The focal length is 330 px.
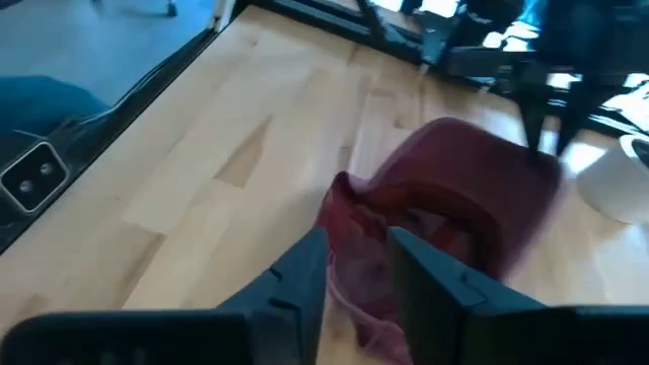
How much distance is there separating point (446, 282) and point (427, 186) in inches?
10.65

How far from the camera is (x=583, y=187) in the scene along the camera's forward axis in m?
0.451

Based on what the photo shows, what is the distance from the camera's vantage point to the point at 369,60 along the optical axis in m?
0.524

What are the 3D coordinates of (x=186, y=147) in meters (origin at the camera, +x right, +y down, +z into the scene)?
(-0.144, -0.036, 0.332)

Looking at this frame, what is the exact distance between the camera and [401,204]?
1.120ft

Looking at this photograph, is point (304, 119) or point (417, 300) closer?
point (417, 300)

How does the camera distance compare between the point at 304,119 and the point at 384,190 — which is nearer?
the point at 384,190

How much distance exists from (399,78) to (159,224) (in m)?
0.398

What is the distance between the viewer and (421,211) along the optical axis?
13.48 inches

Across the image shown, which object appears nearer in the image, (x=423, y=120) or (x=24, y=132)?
(x=24, y=132)

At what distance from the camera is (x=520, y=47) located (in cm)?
26.3

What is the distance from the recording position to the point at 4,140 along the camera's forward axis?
0.229 m

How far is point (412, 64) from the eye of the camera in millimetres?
549

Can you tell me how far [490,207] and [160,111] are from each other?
1.148 ft

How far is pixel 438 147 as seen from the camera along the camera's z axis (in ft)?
1.049

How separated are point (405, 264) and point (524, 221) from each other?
0.826 ft

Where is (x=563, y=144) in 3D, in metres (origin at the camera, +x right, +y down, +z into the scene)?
(0.202, -0.034, 0.281)

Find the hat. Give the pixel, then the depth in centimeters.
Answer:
[437,218], 34.0 centimeters
